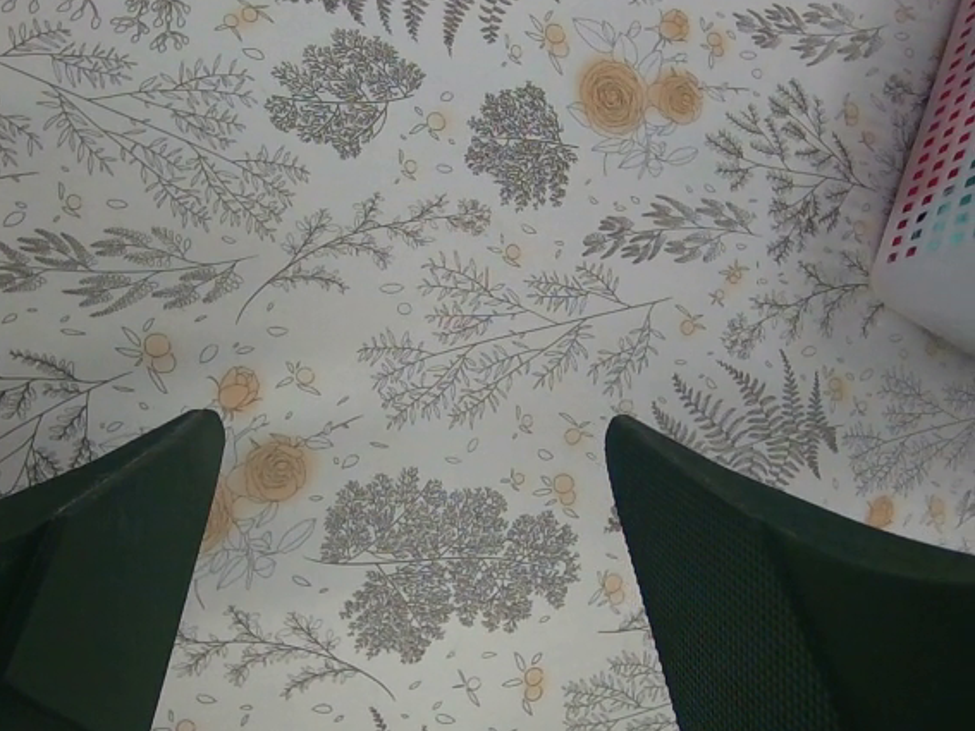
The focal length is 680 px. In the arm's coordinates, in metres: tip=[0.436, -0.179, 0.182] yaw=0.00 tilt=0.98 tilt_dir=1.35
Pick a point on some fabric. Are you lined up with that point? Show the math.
Fabric: pixel (425, 200)
Where the gripper would land if it went straight down: (303, 407)
Error right in the picture ≈ 0.056 m
Error up in the picture ≈ 0.098 m
Picture right, in the arm's axes = (cos(yaw), sin(yaw)) = (cos(0.00), sin(0.00)) = (1.000, 0.000)
Picture up, in the arm's axes = (-sin(yaw), cos(yaw)) = (0.000, 1.000)
Move = error right × picture right + error up × picture up = 0.056 × (1.000, 0.000) + 0.098 × (0.000, 1.000) = (0.056, 0.098) m
Goal = tip + move = (0.436, -0.179) + (0.056, 0.098) = (0.492, -0.081) m
Length of the move = √(0.056² + 0.098²) = 0.113 m
Lined up (within 0.02 m)? 0.113 ≥ 0.02, so no
